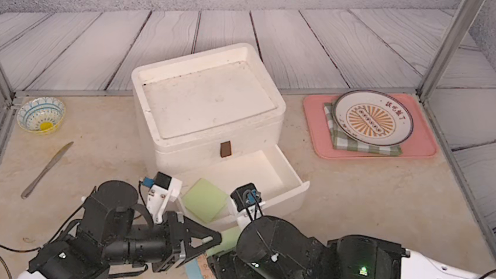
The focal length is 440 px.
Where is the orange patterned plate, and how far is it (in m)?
(376, 117), 1.160 m
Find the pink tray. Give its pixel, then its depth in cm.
(421, 143), 111.2 cm
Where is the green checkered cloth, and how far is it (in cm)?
(340, 141), 110.4 cm
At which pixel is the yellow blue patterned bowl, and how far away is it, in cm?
(40, 115), 117.0 cm
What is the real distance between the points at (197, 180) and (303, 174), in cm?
28.6
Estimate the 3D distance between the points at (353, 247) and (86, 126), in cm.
84.0
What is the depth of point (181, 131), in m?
0.83
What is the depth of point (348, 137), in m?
1.09
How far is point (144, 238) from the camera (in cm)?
63.7
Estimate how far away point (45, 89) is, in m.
1.27
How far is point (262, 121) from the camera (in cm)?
85.1
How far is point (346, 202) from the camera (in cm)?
101.7
